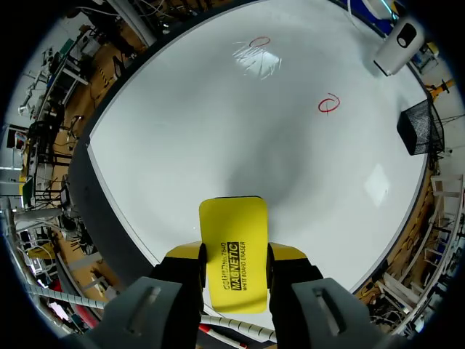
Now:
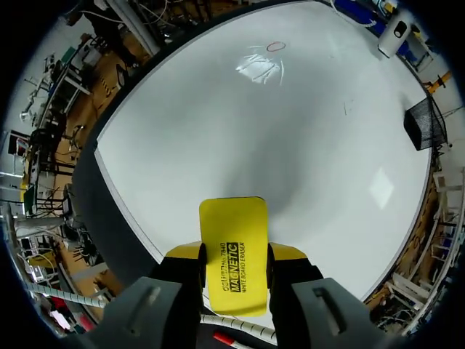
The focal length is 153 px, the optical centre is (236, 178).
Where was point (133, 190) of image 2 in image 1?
[119, 184]
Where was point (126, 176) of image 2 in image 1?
[114, 172]
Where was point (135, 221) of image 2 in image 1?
[121, 213]
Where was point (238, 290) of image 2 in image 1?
moved
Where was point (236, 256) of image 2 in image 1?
moved
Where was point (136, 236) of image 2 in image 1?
[123, 227]
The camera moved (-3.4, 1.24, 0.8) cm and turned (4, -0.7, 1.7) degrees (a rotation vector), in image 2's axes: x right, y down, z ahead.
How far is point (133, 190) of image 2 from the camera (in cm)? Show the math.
Same point in image 1: (119, 184)
Lens distortion: too large to triangulate
Estimated depth ≈ 19.0 cm
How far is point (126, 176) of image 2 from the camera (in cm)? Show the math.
Same point in image 1: (114, 172)
Lens distortion: too large to triangulate
Estimated depth ≈ 19.4 cm
